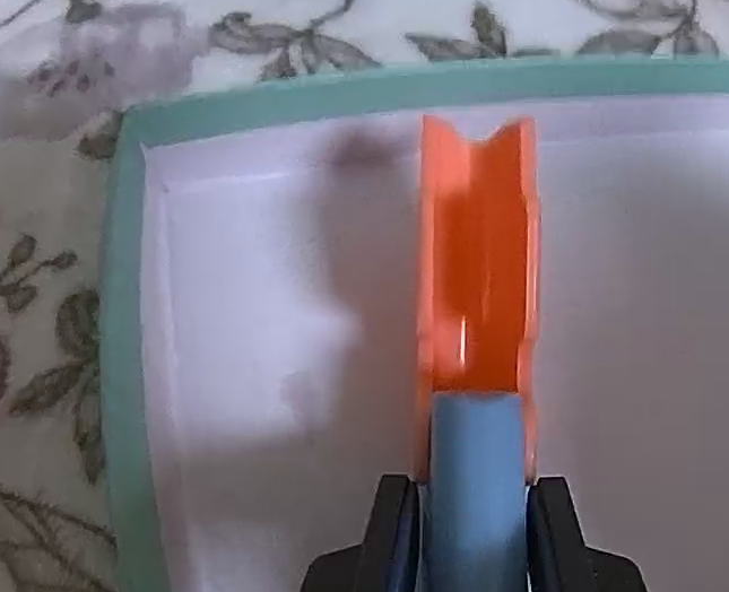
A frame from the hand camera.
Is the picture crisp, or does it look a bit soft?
It looks a bit soft and grainy, without crisp fine detail.
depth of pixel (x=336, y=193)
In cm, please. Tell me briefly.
Close to 17.3 cm.
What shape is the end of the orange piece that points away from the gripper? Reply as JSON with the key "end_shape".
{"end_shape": "V-notched"}
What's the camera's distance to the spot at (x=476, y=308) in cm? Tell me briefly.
12.5 cm, roughly.
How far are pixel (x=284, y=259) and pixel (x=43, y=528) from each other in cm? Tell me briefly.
I get 8.4 cm.
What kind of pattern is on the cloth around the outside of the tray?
flowers and leaves
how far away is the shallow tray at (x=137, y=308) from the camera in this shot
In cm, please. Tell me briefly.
13.6 cm from the camera.
